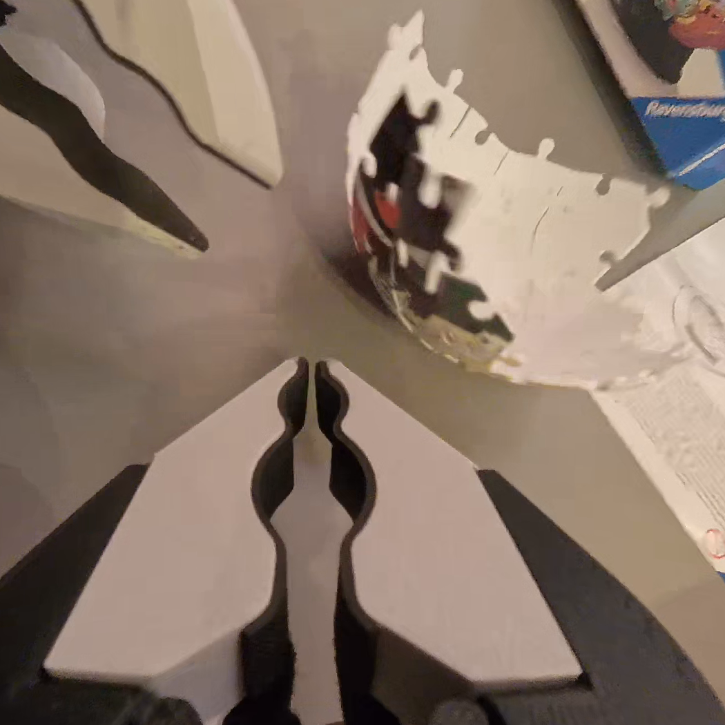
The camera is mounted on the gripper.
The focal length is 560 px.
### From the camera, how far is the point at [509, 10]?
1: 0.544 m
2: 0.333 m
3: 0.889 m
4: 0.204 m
2

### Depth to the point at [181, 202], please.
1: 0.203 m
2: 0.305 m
1

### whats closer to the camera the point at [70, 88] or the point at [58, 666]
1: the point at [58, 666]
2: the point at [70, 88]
1

